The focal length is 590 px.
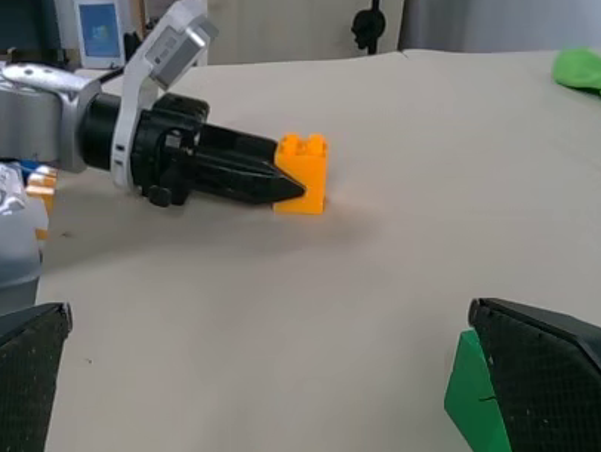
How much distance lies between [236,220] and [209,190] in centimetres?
2.6

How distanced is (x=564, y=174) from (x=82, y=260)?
13.47 inches

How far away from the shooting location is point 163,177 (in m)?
0.348

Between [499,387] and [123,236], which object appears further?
[123,236]

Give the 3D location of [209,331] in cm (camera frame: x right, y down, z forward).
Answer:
(-4.2, 4.8, 26.5)

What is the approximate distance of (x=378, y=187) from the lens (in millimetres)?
411

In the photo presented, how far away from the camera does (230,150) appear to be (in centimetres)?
36.2

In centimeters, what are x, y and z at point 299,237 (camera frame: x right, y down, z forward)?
(-0.1, 0.7, 34.5)

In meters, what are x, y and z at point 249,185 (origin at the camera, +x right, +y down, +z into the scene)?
(-0.031, -0.024, 0.352)

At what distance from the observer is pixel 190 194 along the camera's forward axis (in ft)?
1.260

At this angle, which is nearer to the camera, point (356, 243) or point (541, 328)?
point (541, 328)

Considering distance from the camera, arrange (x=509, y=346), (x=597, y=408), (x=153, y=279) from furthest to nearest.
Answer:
(x=153, y=279), (x=509, y=346), (x=597, y=408)

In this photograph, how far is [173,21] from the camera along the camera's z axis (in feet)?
1.107

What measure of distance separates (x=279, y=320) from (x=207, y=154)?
0.405 ft

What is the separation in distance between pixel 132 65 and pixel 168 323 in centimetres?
16.4

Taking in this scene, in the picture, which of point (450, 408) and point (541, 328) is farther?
point (450, 408)

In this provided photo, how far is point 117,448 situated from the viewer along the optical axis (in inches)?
7.98

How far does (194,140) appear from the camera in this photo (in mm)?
351

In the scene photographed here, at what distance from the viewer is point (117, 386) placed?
0.230 metres

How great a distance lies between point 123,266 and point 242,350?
0.094 metres

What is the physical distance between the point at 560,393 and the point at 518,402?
12 mm

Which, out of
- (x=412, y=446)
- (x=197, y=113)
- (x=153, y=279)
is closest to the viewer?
(x=412, y=446)

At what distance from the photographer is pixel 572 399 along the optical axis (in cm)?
7.7
